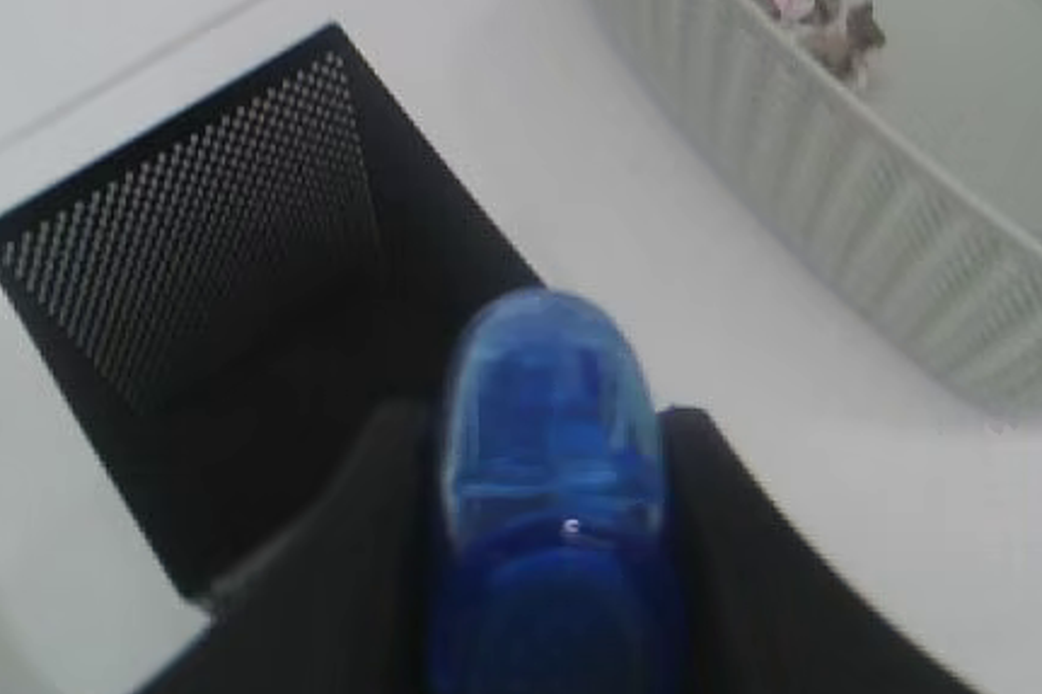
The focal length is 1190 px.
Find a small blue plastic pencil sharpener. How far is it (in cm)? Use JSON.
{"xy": [559, 632], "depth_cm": 8.8}
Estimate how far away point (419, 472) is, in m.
0.10
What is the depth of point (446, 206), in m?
0.21
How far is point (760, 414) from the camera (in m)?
0.29
